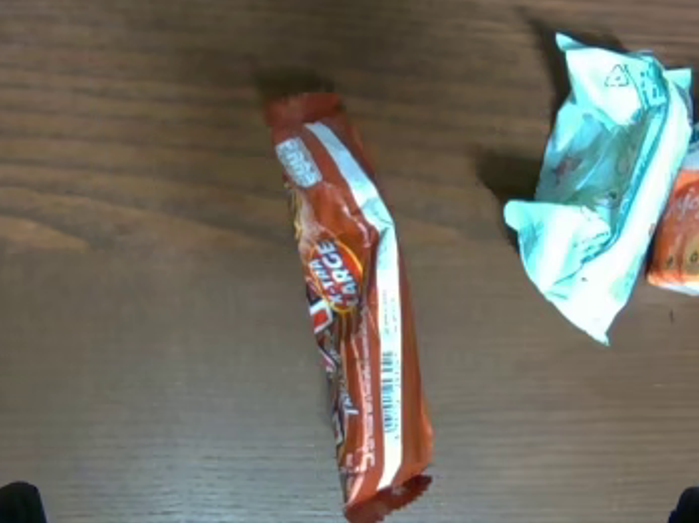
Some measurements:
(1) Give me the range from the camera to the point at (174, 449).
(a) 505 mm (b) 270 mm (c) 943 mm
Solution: (b) 270 mm
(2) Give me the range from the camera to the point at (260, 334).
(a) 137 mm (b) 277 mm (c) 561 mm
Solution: (b) 277 mm
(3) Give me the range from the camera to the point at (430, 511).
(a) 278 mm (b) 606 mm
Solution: (a) 278 mm
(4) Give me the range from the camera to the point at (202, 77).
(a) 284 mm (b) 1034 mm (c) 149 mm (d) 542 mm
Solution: (a) 284 mm
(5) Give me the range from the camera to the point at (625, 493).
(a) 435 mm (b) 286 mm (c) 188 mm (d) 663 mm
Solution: (b) 286 mm
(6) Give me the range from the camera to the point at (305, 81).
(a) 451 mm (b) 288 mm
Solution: (b) 288 mm
